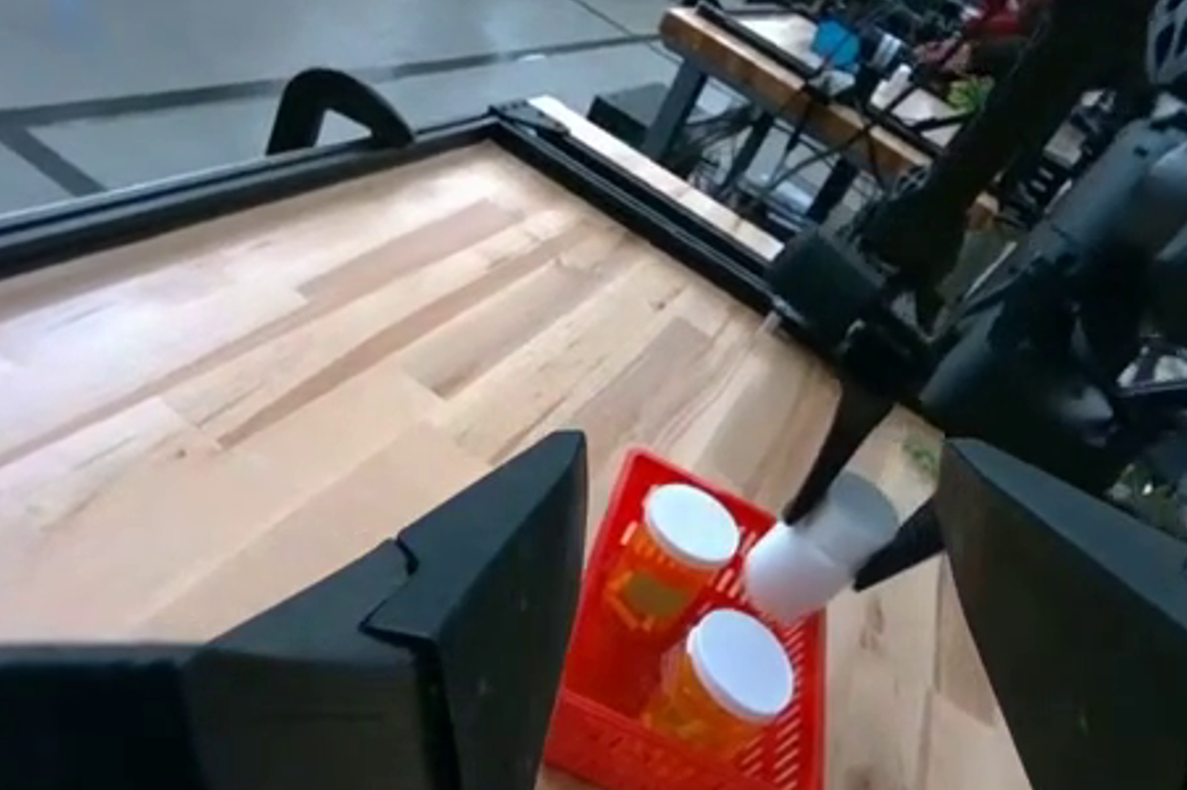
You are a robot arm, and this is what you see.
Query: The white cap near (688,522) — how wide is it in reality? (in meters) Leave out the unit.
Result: 0.046
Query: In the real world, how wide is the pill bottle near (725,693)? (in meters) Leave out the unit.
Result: 0.047
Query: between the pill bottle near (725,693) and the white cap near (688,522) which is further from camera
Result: white cap
